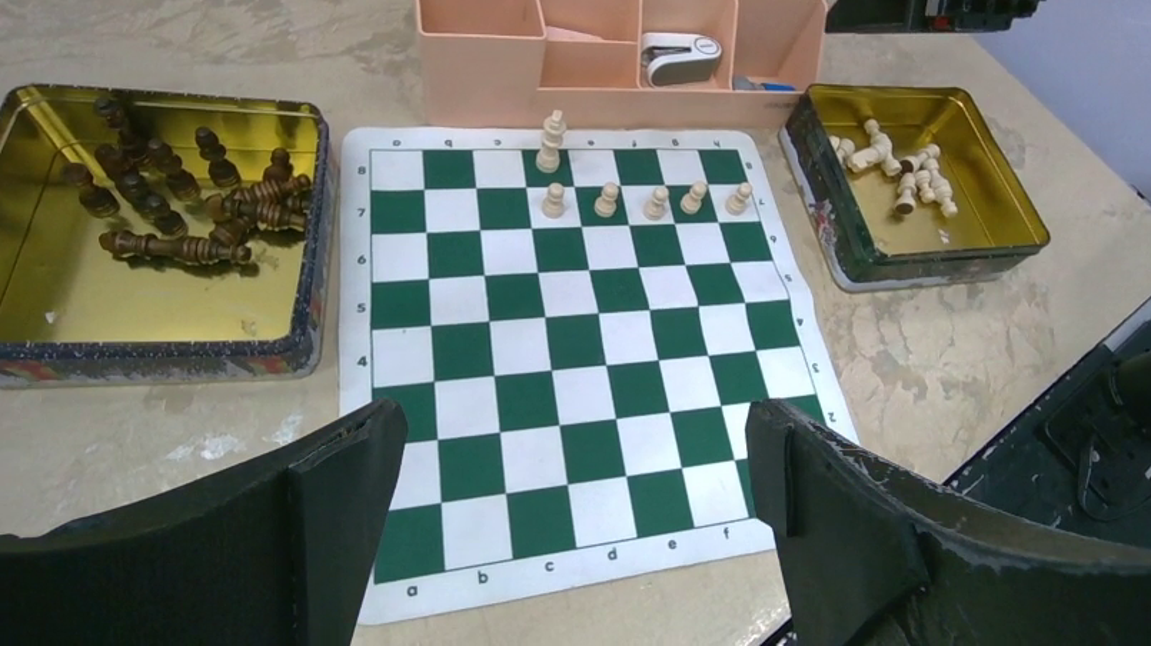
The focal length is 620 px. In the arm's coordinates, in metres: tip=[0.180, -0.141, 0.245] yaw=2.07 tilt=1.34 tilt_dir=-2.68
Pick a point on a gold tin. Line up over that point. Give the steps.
Gold tin: at (107, 317)
Going straight down, the gripper lands at: (518, 548)
Error right in the image ≈ -0.250 m
Error up in the image ≈ 0.118 m
Image right, in the arm's axes = (cos(yaw), sin(yaw)) = (cos(2.07), sin(2.07)) = (-0.479, 0.878)
Image up, in the arm's axes = (-sin(yaw), cos(yaw)) = (-0.878, -0.479)
Move = error right · image right + error up · image up = -0.250 · (-0.479, 0.878) + 0.118 · (-0.878, -0.479) = (0.016, -0.276) m
Goal = tip + move = (0.180, -0.141) + (0.016, -0.276) = (0.196, -0.417) m
Length of the move = √(0.016² + (-0.276)²) = 0.276 m
Lined up before the move (within 0.02 m)? 0.276 ≥ 0.02, so no
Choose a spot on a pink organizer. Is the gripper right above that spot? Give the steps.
Pink organizer: at (511, 63)
Going straight down, the gripper lands at: (518, 548)
Error right in the image ≈ -0.036 m
Error up in the image ≈ 0.309 m
Image right, in the arm's axes = (cos(yaw), sin(yaw)) = (cos(2.07), sin(2.07)) = (-0.479, 0.878)
Image up, in the arm's axes = (-sin(yaw), cos(yaw)) = (-0.878, -0.479)
Move = error right · image right + error up · image up = -0.036 · (-0.479, 0.878) + 0.309 · (-0.878, -0.479) = (-0.254, -0.180) m
Goal = tip + move = (0.180, -0.141) + (-0.254, -0.180) = (-0.074, -0.321) m
Length of the move = √((-0.254)² + (-0.180)²) = 0.311 m
Lined up (within 0.02 m)? 0.311 ≥ 0.02, so no
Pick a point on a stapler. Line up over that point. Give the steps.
Stapler: at (679, 56)
Going straight down, the gripper lands at: (518, 548)
Error right in the image ≈ 0.093 m
Error up in the image ≈ 0.364 m
Image right, in the arm's axes = (cos(yaw), sin(yaw)) = (cos(2.07), sin(2.07)) = (-0.479, 0.878)
Image up, in the arm's axes = (-sin(yaw), cos(yaw)) = (-0.878, -0.479)
Move = error right · image right + error up · image up = 0.093 · (-0.479, 0.878) + 0.364 · (-0.878, -0.479) = (-0.364, -0.093) m
Goal = tip + move = (0.180, -0.141) + (-0.364, -0.093) = (-0.184, -0.234) m
Length of the move = √((-0.364)² + (-0.093)²) = 0.376 m
Lined up before the move (within 0.02 m)? 0.376 ≥ 0.02, so no
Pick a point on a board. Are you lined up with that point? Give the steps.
Board: at (574, 339)
Going straight down, the gripper lands at: (518, 548)
Error right in the image ≈ 0.026 m
Error up in the image ≈ 0.134 m
Image right, in the arm's axes = (cos(yaw), sin(yaw)) = (cos(2.07), sin(2.07)) = (-0.479, 0.878)
Image up, in the arm's axes = (-sin(yaw), cos(yaw)) = (-0.878, -0.479)
Move = error right · image right + error up · image up = 0.026 · (-0.479, 0.878) + 0.134 · (-0.878, -0.479) = (-0.130, -0.041) m
Goal = tip + move = (0.180, -0.141) + (-0.130, -0.041) = (0.050, -0.182) m
Length of the move = √((-0.130)² + (-0.041)²) = 0.136 m
Lined up (within 0.02 m)? 0.136 ≥ 0.02, so no
